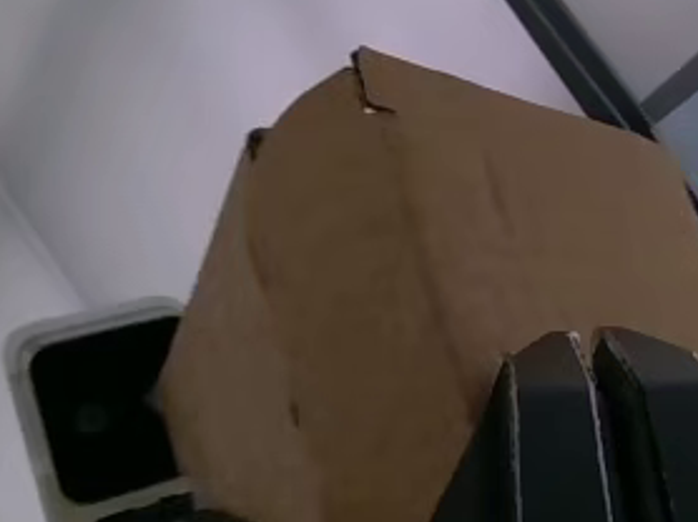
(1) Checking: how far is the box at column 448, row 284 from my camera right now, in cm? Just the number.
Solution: 10.2
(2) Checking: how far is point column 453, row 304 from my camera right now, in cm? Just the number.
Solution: 10.1
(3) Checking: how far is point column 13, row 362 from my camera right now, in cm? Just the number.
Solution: 23.0
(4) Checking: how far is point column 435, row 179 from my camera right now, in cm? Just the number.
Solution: 10.8
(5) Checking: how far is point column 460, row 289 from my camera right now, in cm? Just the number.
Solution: 10.2
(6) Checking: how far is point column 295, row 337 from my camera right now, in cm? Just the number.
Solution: 11.7
